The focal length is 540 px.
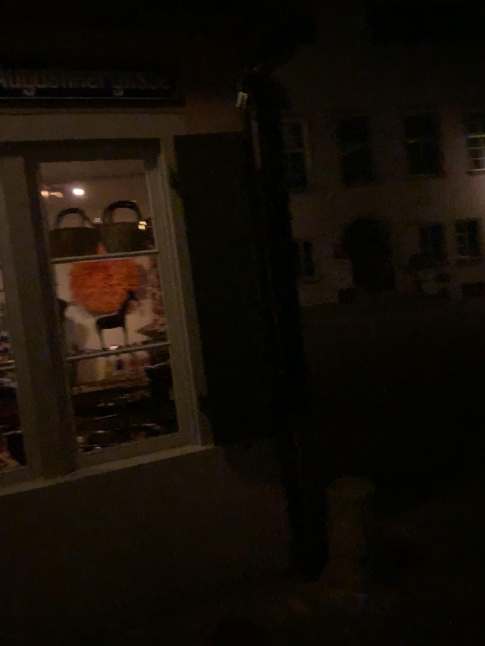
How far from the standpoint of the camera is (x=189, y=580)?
2688 mm

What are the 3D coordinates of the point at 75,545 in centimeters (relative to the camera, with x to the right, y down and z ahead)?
(-77, 106, 249)

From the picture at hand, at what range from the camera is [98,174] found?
393 cm

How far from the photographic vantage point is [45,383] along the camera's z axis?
253 centimetres

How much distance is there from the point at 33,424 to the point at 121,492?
0.52 metres

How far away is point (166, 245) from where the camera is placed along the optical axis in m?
2.67

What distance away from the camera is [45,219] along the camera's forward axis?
2500 millimetres

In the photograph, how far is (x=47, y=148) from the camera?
2486mm

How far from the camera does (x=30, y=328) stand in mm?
2502

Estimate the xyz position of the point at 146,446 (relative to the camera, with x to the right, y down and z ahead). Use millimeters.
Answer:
(-481, 663, 2732)

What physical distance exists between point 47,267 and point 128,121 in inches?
31.4

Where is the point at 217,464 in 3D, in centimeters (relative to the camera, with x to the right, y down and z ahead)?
(-12, 75, 271)

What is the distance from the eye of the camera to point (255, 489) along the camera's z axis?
2.77 m

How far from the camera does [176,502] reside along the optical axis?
2.65 metres
